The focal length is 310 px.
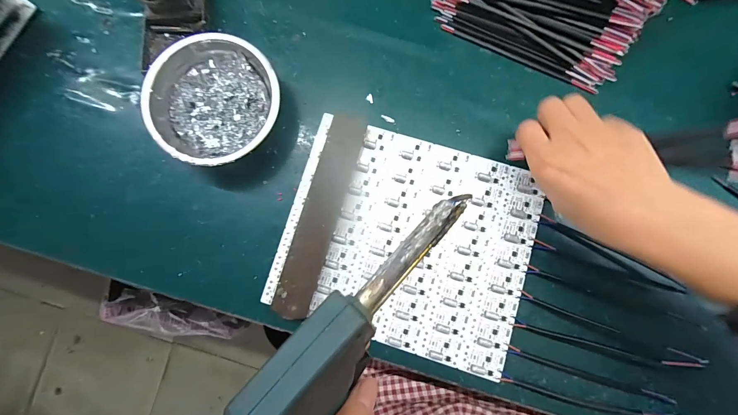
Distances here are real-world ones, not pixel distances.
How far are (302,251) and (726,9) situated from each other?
1.642 feet

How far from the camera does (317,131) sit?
12.90 inches

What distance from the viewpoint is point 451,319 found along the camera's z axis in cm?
30.0

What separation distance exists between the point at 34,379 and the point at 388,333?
1414 mm

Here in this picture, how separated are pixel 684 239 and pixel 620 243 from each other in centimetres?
3.3

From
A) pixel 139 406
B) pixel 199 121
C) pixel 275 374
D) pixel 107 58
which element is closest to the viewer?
pixel 275 374

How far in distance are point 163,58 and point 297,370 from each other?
31.4 centimetres

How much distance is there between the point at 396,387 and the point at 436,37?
1.300ft

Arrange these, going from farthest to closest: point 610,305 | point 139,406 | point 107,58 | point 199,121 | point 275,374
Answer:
point 139,406, point 107,58, point 199,121, point 610,305, point 275,374

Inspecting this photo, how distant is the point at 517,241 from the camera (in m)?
0.305

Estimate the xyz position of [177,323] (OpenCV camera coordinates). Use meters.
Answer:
(-0.495, 0.299, 0.806)

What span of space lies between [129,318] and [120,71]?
73.0cm

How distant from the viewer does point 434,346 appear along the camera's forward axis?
0.974ft

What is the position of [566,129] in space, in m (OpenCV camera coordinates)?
(0.154, -0.061, 0.243)

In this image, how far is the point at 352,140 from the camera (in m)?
0.317

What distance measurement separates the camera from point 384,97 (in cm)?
33.3

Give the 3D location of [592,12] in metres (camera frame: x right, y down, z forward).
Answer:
(0.218, -0.190, 0.304)

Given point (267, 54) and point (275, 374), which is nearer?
point (275, 374)

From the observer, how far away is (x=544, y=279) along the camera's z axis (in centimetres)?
30.0

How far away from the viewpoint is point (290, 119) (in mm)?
336

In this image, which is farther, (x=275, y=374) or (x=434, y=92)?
(x=434, y=92)

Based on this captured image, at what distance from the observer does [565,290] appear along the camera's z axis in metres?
0.297
